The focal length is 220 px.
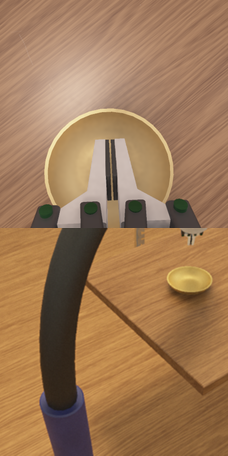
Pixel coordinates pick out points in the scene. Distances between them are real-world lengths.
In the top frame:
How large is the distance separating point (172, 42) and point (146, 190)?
0.506 feet

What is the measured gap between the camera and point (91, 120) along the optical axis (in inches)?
8.42

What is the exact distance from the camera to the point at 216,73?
0.24 meters

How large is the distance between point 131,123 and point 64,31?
115 mm

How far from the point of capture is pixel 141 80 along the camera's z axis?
0.23 metres

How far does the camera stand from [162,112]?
237mm

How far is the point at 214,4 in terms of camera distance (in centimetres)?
23.7

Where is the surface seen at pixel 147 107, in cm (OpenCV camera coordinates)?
(3.5, -0.7, 23.6)

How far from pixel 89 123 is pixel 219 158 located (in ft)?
0.47

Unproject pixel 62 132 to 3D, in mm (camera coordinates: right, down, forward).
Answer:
(-47, 17, 202)

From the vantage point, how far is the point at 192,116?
23.9 cm

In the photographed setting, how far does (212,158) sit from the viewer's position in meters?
0.24

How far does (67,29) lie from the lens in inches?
8.96

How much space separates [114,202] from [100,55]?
0.15 m

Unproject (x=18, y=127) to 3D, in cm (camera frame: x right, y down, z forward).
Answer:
(-9.8, 1.4, 22.7)

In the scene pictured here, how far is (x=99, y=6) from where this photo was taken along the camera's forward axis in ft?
0.75

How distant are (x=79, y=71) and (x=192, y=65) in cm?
11.8

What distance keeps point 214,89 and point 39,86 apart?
18.2 centimetres
